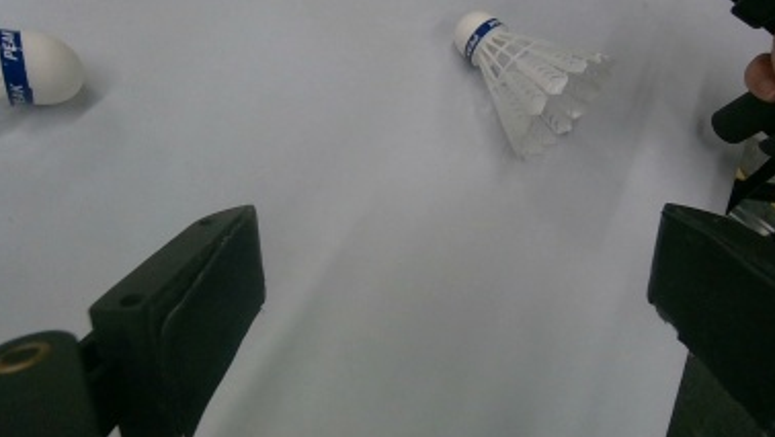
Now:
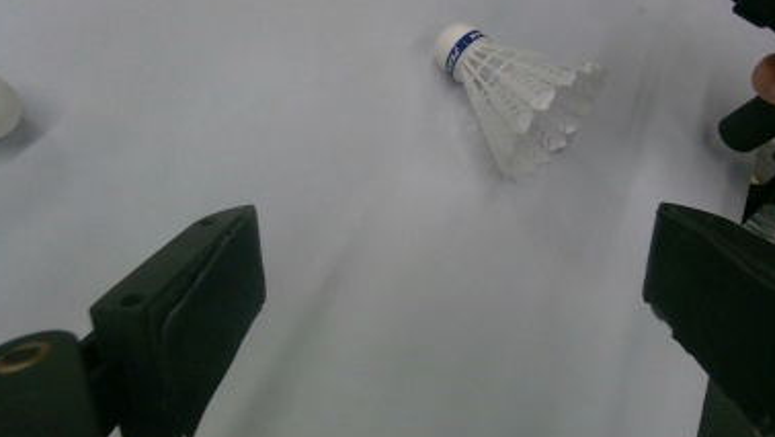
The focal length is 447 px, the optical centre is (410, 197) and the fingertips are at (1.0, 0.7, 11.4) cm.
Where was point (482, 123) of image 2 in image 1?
[496, 105]
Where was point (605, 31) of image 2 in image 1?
[611, 24]
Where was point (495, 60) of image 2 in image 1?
[512, 47]
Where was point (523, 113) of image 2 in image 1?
[538, 97]
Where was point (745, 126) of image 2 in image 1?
[735, 119]
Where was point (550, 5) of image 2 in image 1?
out of view
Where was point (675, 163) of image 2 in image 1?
[670, 150]
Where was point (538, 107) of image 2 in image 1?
[551, 92]
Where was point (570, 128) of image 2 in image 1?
[577, 113]
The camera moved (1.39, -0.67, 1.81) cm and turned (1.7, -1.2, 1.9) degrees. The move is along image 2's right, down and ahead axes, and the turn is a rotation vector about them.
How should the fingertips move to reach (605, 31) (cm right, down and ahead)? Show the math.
In image 1: (611, 24)
Lens distortion: small
Without the rotation = (611, 24) rotated by (-1.7, 1.2, -1.9) degrees = (614, 31)
Parallax in x = 614 - 605 = 9 px, too small to triangulate
Depth by eye ≈ 28.3 cm
Right of the camera ≈ 12.5 cm
Down from the camera ≈ -10.6 cm
Offset = (right, down, depth) - fingertips = (12.5, -10.6, 28.3) - (1.0, 0.7, 11.4) = (11.5, -11.3, 16.9) cm
If I closed now, would that point be between the fingertips? no
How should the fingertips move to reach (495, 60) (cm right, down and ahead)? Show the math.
In image 1: (512, 47)
Lens distortion: small
Without the rotation = (512, 47) rotated by (-1.7, 1.2, -1.9) degrees = (516, 57)
Parallax in x = 516 - 495 = 21 px
Pixels from centre = 516 - 410 = 106 px
Depth = (focal length * move right - pixels from centre * move ahead) / parallax = (447 * 1.39 - 106 * 1.81) / 21 = (621.33 - 191.86) / 21 = 429.47 / 21 = 20.5 cm
Right of the camera = (x - centre x) * depth / focal length = (495 - 410) * 20.5 / 447 = 3.9 cm
Down from the camera = (y - centre y) * depth / focal length = (60 - 197) * 20.5 / 447 = -6.3 cm
Offset = (right, down, depth) - fingertips = (3.9, -6.3, 20.5) - (1.0, 0.7, 11.4) = (2.9, -7.0, 9.1) cm
If I closed now, would that point be between the fingertips? no
